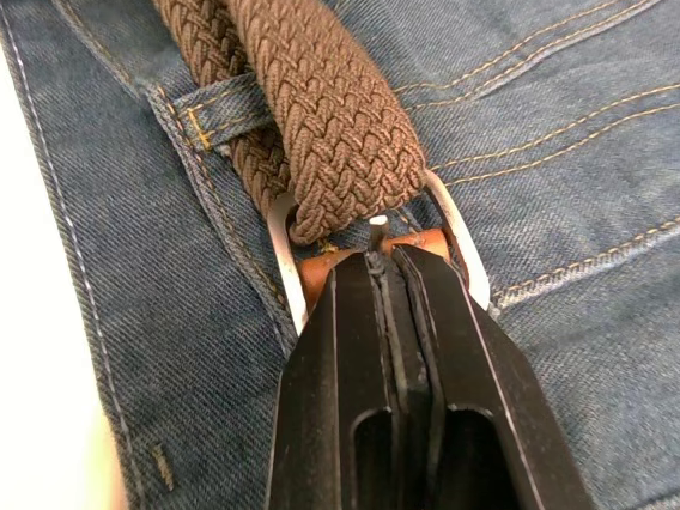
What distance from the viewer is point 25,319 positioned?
114mm

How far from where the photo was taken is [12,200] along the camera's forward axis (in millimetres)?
127

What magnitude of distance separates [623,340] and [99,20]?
16.5 cm

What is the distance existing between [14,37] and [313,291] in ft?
0.39

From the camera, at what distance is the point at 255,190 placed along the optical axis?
0.11m

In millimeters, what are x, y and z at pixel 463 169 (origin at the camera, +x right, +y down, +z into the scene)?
(34, -23, 128)

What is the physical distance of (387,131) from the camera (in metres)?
0.10

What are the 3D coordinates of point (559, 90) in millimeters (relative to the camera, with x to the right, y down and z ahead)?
(70, -53, 149)

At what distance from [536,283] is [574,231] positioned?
2.1cm

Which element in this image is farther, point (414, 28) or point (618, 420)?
point (414, 28)

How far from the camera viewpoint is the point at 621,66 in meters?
0.16

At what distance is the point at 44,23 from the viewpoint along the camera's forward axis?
139 millimetres

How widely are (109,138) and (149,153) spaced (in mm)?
12

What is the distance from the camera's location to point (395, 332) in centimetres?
6.8

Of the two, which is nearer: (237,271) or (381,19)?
(237,271)

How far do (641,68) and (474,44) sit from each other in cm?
5.8

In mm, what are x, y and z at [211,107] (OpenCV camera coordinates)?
(-31, -36, 116)

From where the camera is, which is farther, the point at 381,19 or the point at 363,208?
the point at 381,19

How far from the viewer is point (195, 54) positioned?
11.7cm

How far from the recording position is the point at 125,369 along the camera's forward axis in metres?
0.10

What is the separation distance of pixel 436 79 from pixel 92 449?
0.440 feet
